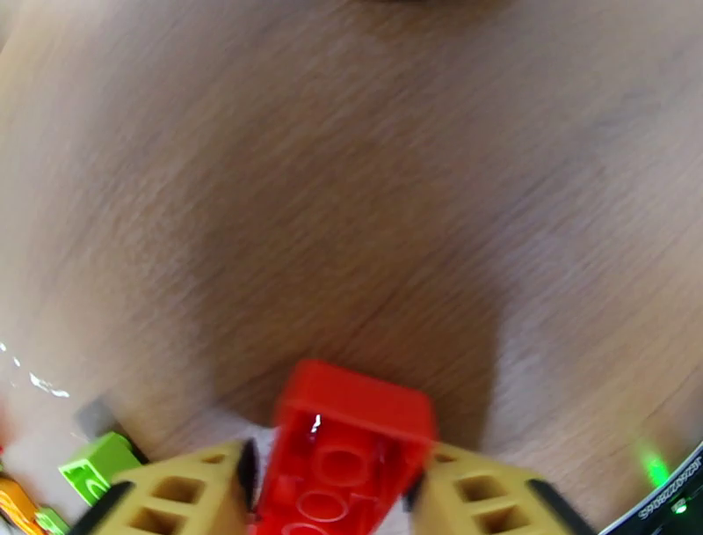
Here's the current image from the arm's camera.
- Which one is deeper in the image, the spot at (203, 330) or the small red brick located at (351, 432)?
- Looks like the spot at (203, 330).
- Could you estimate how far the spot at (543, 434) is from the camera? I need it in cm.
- About 8.8 centimetres from the camera.
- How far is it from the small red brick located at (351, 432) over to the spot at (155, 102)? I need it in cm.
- That's roughly 9.1 centimetres.
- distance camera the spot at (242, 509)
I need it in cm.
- Estimated at 6.3 centimetres.
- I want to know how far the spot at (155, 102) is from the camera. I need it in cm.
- It's roughly 7.8 centimetres from the lens.
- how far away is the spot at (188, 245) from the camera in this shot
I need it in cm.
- About 8.7 centimetres.
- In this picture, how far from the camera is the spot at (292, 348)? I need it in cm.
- It's roughly 9.0 centimetres from the lens.
